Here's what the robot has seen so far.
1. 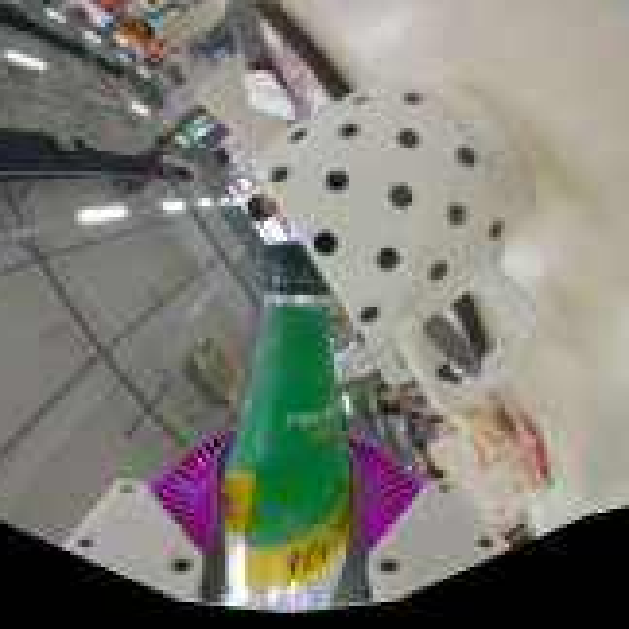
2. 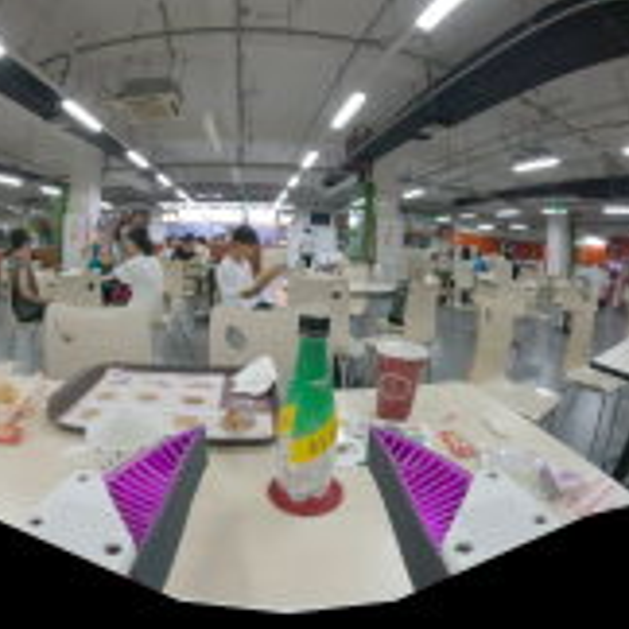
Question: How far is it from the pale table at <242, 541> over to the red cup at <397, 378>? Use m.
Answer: 0.35 m or so.

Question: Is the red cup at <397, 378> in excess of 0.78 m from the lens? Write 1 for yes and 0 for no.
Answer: 0

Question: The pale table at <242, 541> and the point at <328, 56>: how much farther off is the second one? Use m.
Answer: The point at <328, 56> sits 3.11 m further back.

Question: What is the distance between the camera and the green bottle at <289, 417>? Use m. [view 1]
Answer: 0.10 m.

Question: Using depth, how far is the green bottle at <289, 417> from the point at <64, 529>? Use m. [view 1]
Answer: I get 3.54 m.

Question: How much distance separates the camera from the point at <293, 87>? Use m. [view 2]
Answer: Roughly 4.27 m from the viewpoint.

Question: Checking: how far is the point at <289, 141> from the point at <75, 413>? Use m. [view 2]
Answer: ~7.12 m

